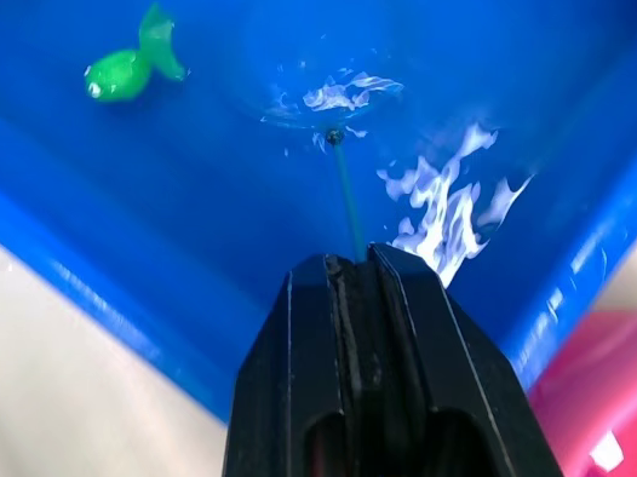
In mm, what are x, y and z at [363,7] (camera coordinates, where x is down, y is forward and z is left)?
(-76, 156, -15)

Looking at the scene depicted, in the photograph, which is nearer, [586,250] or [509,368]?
[509,368]

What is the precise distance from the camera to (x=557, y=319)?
0.315 ft

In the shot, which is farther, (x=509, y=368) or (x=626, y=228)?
(x=626, y=228)

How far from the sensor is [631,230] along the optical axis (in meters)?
0.099

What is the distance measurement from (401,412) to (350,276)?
0.025 meters

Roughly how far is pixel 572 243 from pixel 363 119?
0.074 meters

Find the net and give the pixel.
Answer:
(345, 196)

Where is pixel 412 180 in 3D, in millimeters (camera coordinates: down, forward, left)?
(-18, 151, -30)

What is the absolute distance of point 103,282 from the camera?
10.9cm

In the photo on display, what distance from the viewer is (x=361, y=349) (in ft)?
0.212

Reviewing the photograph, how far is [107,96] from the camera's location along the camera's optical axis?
0.517 feet

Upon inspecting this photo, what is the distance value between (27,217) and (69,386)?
108mm

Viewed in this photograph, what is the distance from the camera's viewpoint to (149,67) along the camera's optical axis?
160 millimetres

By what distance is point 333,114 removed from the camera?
15.1cm

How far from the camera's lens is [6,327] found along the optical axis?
0.650ft

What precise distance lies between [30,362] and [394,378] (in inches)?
7.45

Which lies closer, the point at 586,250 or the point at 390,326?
the point at 390,326
